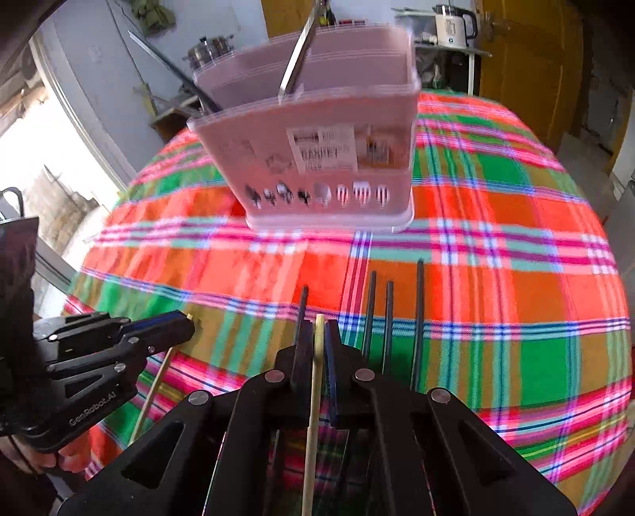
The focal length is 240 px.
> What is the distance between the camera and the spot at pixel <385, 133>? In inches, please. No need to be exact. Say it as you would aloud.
Five inches.
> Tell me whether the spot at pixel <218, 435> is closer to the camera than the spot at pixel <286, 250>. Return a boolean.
True
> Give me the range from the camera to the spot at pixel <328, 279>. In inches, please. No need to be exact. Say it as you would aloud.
Seven inches.
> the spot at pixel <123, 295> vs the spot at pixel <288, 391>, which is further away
The spot at pixel <123, 295>.
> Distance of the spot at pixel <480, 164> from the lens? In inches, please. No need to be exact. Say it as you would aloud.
Seven inches.
